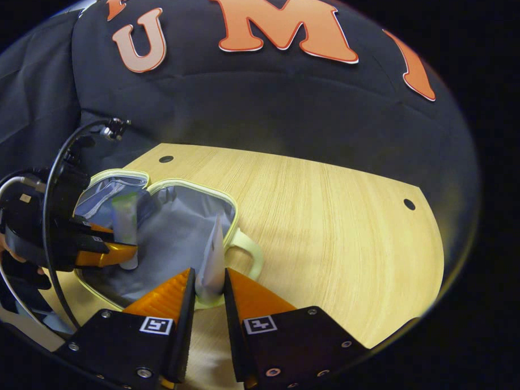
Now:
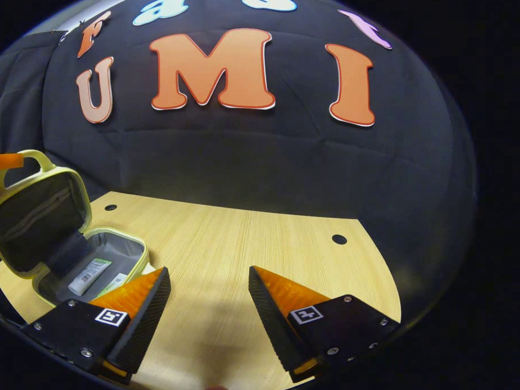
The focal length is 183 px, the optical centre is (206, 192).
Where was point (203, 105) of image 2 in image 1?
[283, 50]
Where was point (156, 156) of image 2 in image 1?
[225, 101]
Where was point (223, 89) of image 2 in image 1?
[303, 39]
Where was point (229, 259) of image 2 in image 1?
[320, 214]
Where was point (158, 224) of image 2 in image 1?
[232, 176]
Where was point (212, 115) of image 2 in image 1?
[293, 61]
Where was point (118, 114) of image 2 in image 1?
[174, 59]
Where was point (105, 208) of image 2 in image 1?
[160, 160]
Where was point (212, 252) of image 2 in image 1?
[301, 207]
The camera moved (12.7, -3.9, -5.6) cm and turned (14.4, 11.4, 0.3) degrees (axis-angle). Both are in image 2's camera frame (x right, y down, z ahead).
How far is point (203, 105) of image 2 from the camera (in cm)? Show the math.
In image 1: (283, 50)
Lens distortion: too large to triangulate
Depth by eye ≈ 46.1 cm
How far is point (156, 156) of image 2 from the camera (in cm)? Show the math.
In image 1: (225, 101)
Lens distortion: too large to triangulate
Depth by eye ≈ 60.9 cm
